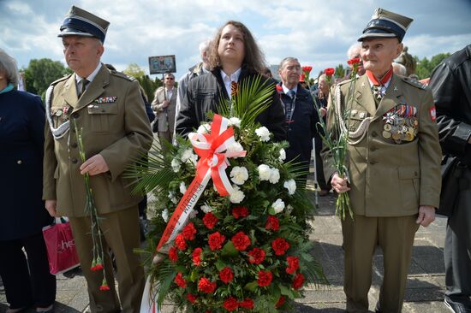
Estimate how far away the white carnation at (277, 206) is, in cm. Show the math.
Endpoints: (273, 211), (284, 202)
Physical size: about 7.7 cm
Size in the image = sqrt((284 - 273)^2 + (211 - 202)^2) = 14 px
Focal length: about 370 px
Distance = focal length * physical size / size in the image = 370 * 7.7 / 14 = 203.5 cm
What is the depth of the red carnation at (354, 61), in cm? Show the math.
Endpoints: (347, 62), (360, 59)
Physical size: about 8.8 cm
Size in the image = sqrt((360 - 347)^2 + (62 - 59)^2) = 13 px
Distance = focal length * physical size / size in the image = 370 * 8.8 / 13 = 250.5 cm
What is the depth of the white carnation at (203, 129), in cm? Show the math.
Endpoints: (196, 131), (210, 131)
Physical size: about 8.2 cm
Size in the image = 210 - 196 = 14 px
Distance = focal length * physical size / size in the image = 370 * 8.2 / 14 = 216.7 cm
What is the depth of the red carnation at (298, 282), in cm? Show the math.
Endpoints: (300, 273), (296, 289)
Physical size: about 9.0 cm
Size in the image = sqrt((300 - 296)^2 + (289 - 273)^2) = 16 px
Distance = focal length * physical size / size in the image = 370 * 9.0 / 16 = 208.1 cm
